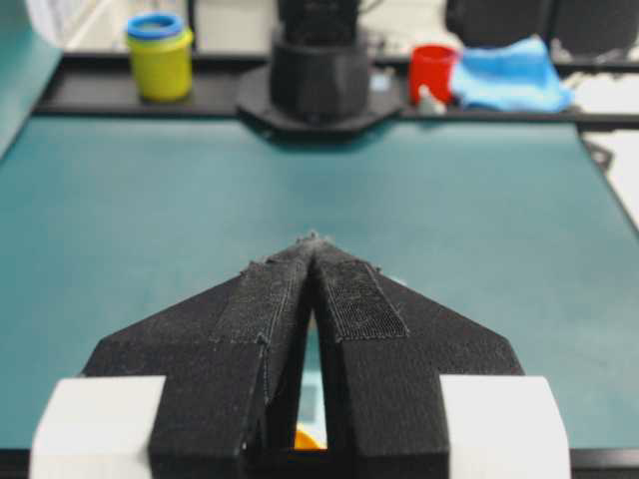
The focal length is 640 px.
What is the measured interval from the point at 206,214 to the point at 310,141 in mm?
224

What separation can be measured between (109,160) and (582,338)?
1.885 ft

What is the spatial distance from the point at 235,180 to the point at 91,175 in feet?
0.57

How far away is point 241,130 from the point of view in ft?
2.87

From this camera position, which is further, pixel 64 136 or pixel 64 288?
pixel 64 136

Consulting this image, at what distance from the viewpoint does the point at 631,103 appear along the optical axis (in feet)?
3.10

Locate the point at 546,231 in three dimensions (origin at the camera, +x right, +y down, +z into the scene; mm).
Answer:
(248, -5, 661)

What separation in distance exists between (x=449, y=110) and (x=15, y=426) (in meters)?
0.65

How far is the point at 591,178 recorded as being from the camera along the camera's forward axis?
0.76 meters

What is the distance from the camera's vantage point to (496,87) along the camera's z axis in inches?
35.11

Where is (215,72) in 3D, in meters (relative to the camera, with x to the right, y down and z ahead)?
(-0.141, -0.248, 0.966)

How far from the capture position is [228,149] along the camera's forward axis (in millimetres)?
821

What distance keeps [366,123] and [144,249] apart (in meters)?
0.33

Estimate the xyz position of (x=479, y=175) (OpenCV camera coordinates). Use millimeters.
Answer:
(207, -73, 766)

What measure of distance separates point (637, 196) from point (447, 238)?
0.847ft

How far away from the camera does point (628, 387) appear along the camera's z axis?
472 millimetres

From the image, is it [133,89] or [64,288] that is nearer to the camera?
[64,288]

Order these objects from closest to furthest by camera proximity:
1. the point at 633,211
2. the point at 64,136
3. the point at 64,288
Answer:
the point at 64,288 → the point at 633,211 → the point at 64,136

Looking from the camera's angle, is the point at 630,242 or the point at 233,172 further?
the point at 233,172

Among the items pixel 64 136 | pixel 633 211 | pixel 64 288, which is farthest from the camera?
pixel 64 136

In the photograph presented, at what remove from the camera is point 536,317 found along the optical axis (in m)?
0.54

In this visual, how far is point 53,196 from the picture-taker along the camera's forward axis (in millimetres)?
714

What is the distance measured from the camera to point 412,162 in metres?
0.80
